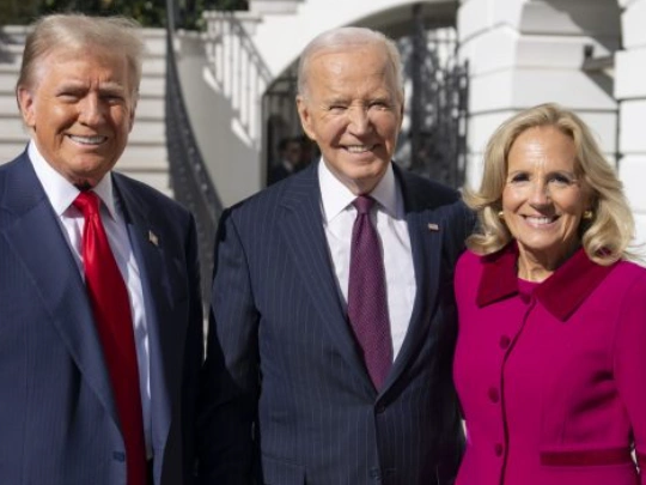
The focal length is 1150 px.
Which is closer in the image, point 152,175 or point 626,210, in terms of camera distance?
point 626,210

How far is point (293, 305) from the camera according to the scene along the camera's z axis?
2.98 metres

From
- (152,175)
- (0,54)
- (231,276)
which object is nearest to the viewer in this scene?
(231,276)

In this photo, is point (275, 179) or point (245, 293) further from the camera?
point (275, 179)

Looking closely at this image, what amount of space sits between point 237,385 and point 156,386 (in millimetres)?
347

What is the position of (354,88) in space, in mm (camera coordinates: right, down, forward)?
(81, -396, 2944)

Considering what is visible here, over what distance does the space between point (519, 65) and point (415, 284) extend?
5410 mm

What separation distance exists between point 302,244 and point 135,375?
580 mm

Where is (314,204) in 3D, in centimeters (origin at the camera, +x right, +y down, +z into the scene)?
(-2, -10, 309)

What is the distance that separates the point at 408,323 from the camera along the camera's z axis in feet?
9.77

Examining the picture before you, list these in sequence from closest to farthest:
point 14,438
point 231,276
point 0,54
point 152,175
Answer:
point 14,438 < point 231,276 < point 152,175 < point 0,54

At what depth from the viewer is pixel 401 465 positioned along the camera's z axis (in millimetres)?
2949

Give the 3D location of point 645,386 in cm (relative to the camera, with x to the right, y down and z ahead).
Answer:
(73, 32, 260)

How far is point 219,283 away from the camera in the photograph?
3.09m

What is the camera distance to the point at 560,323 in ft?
9.00

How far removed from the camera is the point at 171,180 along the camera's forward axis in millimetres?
9223

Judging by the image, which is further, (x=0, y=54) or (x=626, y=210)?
(x=0, y=54)

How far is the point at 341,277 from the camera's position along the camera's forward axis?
9.93ft

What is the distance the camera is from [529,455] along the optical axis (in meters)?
2.74

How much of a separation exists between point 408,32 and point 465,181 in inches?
207

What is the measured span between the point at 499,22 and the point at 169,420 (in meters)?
6.21

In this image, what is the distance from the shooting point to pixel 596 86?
324 inches

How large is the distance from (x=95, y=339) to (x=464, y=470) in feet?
3.31
